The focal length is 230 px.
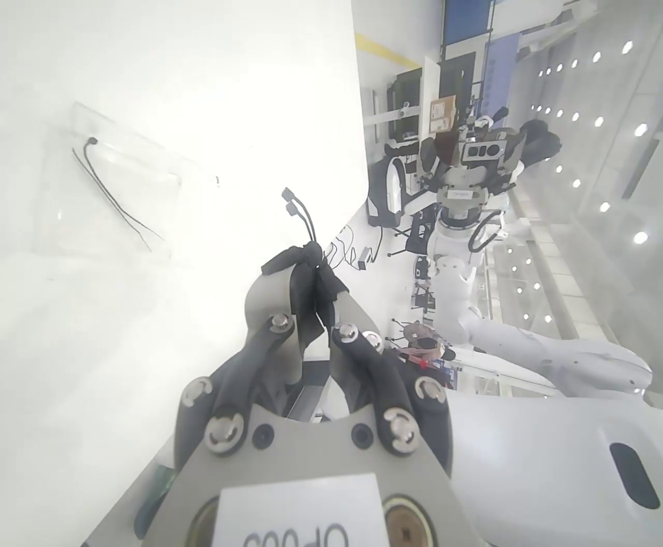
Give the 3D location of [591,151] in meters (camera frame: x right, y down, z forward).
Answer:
(5.391, -2.372, 4.551)

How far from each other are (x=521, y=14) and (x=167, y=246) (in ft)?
24.43

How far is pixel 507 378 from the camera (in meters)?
4.93

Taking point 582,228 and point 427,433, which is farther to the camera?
point 582,228

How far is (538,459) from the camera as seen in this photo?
34.7 centimetres

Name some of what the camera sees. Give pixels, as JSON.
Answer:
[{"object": "clear bag", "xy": [62, 156]}]

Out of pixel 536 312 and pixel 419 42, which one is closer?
pixel 419 42

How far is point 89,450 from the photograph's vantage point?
19.3 cm

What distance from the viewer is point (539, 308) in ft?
15.90

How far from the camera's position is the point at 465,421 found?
1.344 ft

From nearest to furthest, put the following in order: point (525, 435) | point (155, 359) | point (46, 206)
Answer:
point (46, 206) → point (155, 359) → point (525, 435)

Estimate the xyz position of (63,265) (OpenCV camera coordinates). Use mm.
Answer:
(-189, -4, 171)

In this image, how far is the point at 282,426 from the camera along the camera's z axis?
6.1cm

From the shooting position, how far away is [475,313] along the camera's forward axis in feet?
1.86

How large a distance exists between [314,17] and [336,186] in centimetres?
28.2

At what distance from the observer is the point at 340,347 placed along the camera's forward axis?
0.09m

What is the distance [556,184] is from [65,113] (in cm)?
777.7

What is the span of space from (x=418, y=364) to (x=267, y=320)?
4384 millimetres
